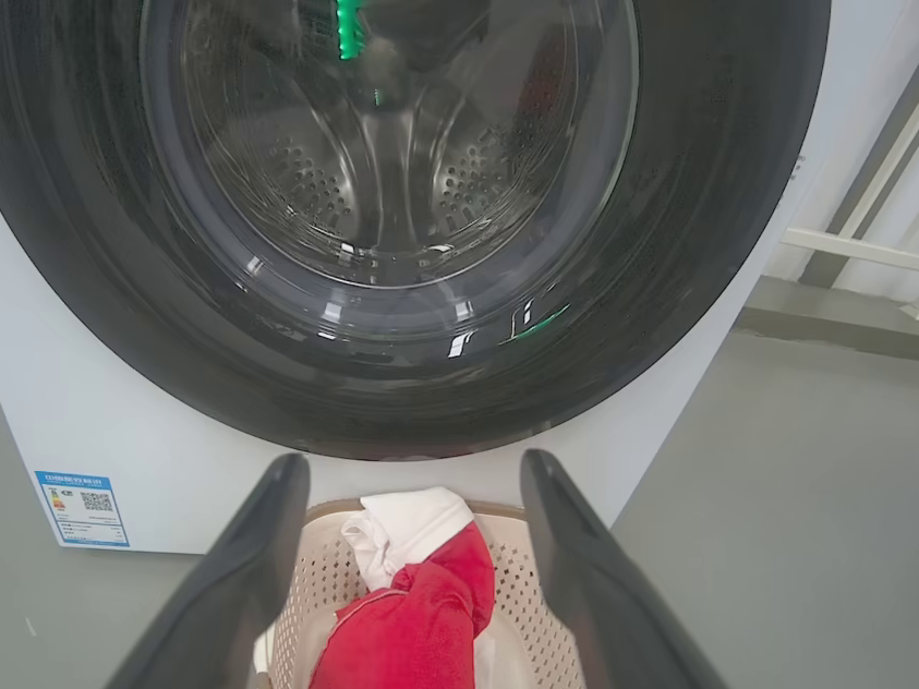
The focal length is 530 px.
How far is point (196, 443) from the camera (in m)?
0.479
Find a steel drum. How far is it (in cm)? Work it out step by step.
Location: (390, 165)
Edge pixels: (201, 144), (567, 144)
Span in the image = 567 - 201 = 366 px
Physical span: about 25.3 cm
Depth = focal length * physical span / span in the image = 530 * 25.3 / 366 = 36.6 cm
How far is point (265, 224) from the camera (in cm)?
40.1
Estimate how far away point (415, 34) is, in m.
0.326
